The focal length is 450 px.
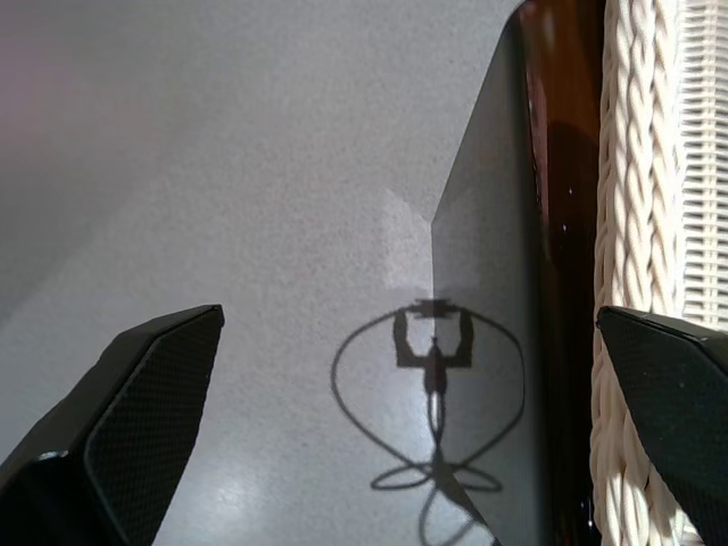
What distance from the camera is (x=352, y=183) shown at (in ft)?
1.972

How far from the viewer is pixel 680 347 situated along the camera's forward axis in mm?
77

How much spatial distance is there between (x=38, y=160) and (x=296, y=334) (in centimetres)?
55.3

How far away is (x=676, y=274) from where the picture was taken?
0.394 ft

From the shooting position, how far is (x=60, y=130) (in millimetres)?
739

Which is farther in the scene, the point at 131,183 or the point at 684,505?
the point at 131,183

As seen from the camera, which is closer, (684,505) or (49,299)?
(684,505)

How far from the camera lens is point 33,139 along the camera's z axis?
750 mm

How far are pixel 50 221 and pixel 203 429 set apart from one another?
42.9 centimetres

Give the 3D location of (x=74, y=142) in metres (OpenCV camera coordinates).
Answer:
(-0.471, -0.223, 0.727)

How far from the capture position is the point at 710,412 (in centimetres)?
7.0

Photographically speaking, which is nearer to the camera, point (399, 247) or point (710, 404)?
point (710, 404)

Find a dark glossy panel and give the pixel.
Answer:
(546, 228)

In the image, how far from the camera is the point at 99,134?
0.718 metres

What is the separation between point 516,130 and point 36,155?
822 millimetres

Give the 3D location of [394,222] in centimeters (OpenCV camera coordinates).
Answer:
(4.5, -7.2, 58.1)

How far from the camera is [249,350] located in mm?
600

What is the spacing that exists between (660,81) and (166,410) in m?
0.154
